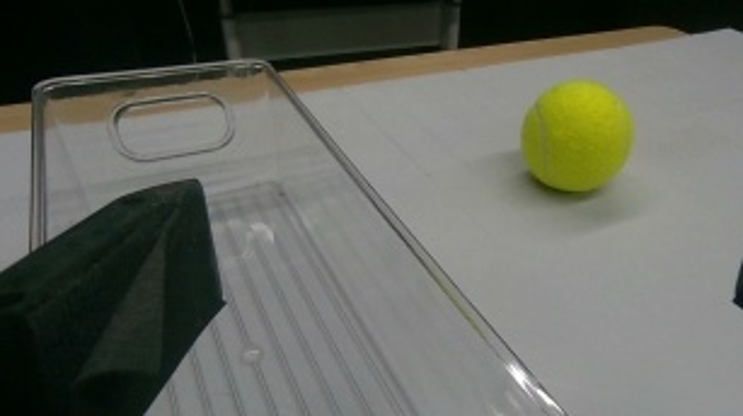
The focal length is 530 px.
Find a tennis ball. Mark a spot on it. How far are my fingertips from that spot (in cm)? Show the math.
Where the fingertips would meet: pixel (476, 209), depth ≈ 10.8 cm
Tennis ball: pixel (579, 124), depth ≈ 29.4 cm
Ahead = object depth - fingertip depth = 29.4 - 10.8 = 18.6 cm
Right of the fingertips ≈ 6.6 cm
Down from the fingertips ≈ -5.6 cm
Total distance = √(ahead² + right² + down²) = √(18.6² + 6.6² + (-5.6)²) = 20.5 cm
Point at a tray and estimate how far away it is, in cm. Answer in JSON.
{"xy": [352, 407], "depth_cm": 19.8}
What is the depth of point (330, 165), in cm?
23.1
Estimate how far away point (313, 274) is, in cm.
25.6
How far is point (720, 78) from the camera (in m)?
0.523
